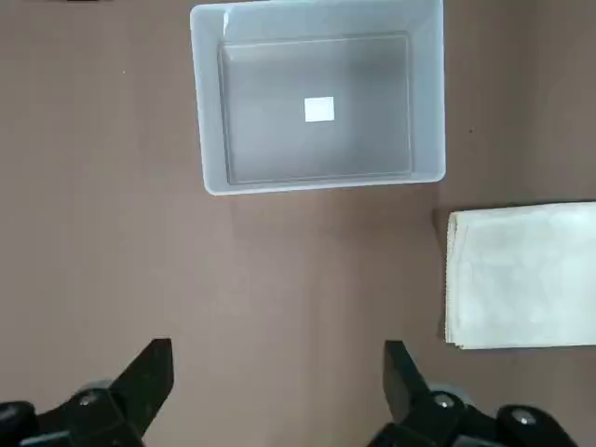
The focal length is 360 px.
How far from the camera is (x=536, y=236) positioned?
571 millimetres

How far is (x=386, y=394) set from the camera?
0.131 metres

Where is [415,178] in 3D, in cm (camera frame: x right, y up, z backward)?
(16.3, 7.1, -50.6)

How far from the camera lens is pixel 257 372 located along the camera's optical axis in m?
0.618

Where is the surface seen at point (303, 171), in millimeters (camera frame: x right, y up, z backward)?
(6, 91, -578)

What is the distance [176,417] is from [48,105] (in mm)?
558

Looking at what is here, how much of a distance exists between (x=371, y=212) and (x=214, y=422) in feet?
1.488

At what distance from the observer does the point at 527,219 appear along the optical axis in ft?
1.867

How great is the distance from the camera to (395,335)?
0.609 metres

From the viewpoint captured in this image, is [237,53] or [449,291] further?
[449,291]

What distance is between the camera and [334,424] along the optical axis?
2.063 feet

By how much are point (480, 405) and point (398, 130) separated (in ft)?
1.616

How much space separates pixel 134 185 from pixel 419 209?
1.512 feet

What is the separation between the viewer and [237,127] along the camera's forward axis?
1.865 ft

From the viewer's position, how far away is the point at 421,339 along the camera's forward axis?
0.610 m

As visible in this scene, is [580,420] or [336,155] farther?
[580,420]

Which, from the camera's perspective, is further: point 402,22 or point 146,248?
point 146,248

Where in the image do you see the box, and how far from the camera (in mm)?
(317,98), 563 mm
